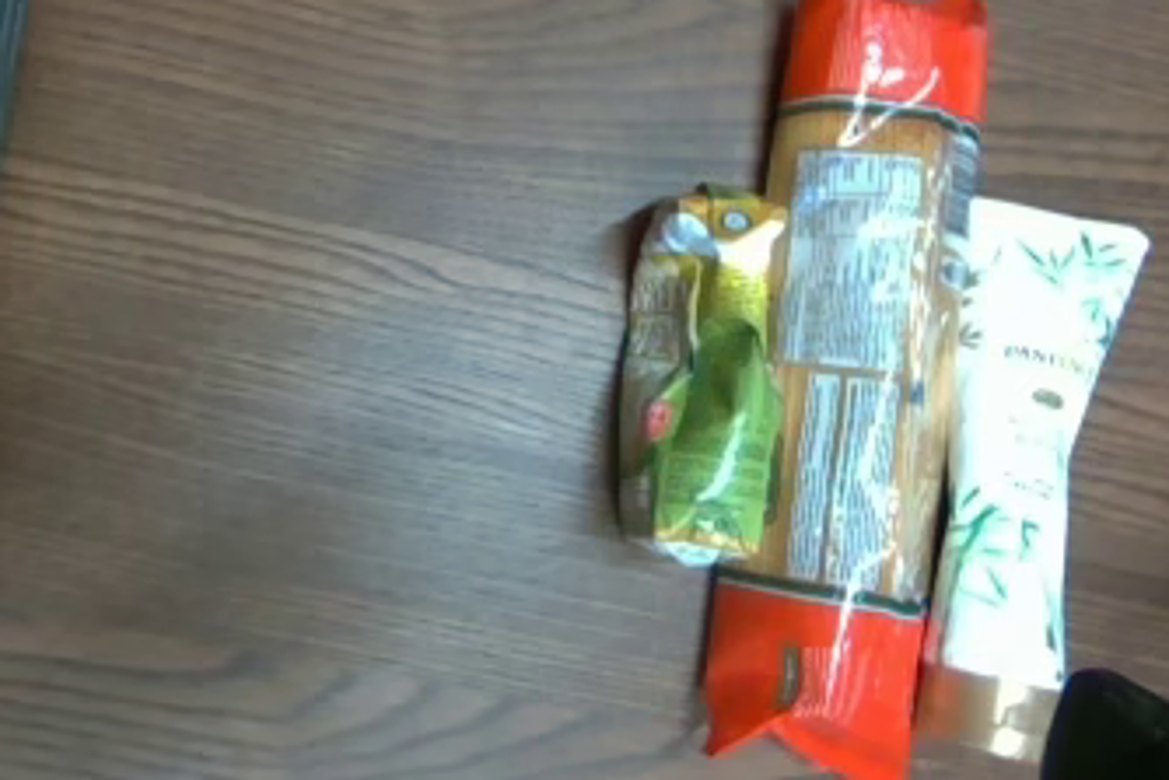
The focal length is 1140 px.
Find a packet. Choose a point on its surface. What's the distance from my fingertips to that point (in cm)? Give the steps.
Where the fingertips would meet: pixel (422, 731), depth ≈ 9.5 cm
Packet: pixel (701, 407), depth ≈ 38.9 cm
Ahead = object depth - fingertip depth = 38.9 - 9.5 = 29.4 cm
Right of the fingertips ≈ 9.2 cm
Down from the fingertips ≈ -0.7 cm
Straight-line distance = √(ahead² + right² + down²) = √(29.4² + 9.2² + (-0.7)²) = 30.8 cm
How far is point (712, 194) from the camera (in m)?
0.398
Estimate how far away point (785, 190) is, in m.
0.431
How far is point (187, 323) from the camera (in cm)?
42.9
